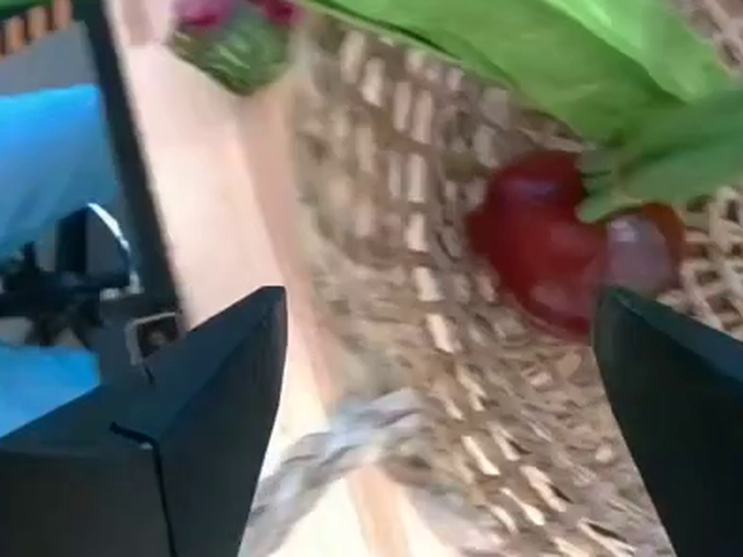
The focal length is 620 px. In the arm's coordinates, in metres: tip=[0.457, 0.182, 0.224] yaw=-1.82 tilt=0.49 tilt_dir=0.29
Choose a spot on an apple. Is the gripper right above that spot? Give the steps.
Apple: pixel (553, 247)
Spot straight below the gripper: (520, 281)
Offset right in the image ≈ 0.014 m
Offset up in the image ≈ 0.014 m
Image right, in the arm's axes = (cos(yaw), sin(yaw)) = (cos(-1.82), sin(-1.82)) = (-0.247, -0.969)
Image up, in the arm's axes = (-sin(yaw), cos(yaw)) = (0.969, -0.247)
Move = offset right × image right + offset up × image up = 0.014 × (-0.247, -0.969) + 0.014 × (0.969, -0.247) = (0.010, -0.017) m
Target = tip + move = (0.457, 0.182) + (0.010, -0.017) = (0.467, 0.165) m
Distance to move = √(0.010² + (-0.017)²) = 0.01972 m
Lined up (within 0.02 m)? 0.01972 < 0.02, so yes
